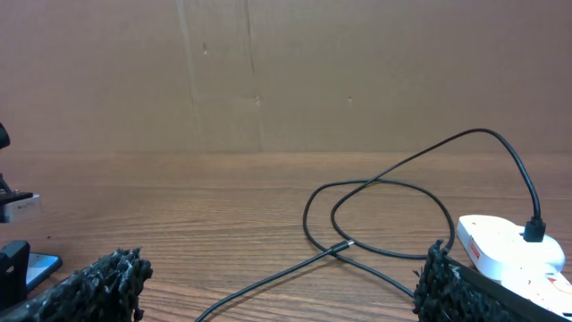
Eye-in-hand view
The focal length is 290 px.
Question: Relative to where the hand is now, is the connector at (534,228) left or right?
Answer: Right!

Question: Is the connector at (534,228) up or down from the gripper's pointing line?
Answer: Move the gripper down.

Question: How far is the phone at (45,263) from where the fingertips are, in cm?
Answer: I estimate 42.0 centimeters.

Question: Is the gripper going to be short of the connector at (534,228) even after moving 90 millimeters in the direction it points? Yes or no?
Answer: yes

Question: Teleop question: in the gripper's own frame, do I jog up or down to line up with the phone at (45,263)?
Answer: Move the gripper down.

